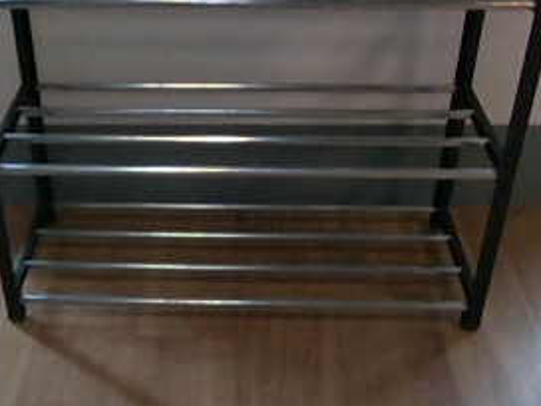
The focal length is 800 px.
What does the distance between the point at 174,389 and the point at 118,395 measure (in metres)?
0.055

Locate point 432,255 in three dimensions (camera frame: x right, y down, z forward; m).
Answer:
(0.193, 0.064, 0.973)

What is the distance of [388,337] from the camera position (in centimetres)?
85.3

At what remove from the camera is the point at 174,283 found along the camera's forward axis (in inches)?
35.81

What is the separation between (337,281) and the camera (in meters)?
0.921

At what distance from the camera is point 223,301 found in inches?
34.28

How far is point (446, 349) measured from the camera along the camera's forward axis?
84.3cm

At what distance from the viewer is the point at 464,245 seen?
0.995 metres

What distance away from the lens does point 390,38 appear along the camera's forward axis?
0.934 meters

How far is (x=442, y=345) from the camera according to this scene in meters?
0.845

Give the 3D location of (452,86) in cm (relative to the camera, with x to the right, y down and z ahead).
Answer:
(21.8, -14.0, 97.4)

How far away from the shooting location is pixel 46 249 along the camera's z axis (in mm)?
941

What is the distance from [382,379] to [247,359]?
0.137 metres

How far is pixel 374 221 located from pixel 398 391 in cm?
28.9

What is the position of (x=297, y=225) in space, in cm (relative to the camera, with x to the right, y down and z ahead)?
(3.3, 2.9, 102.3)

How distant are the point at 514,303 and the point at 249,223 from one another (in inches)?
12.98
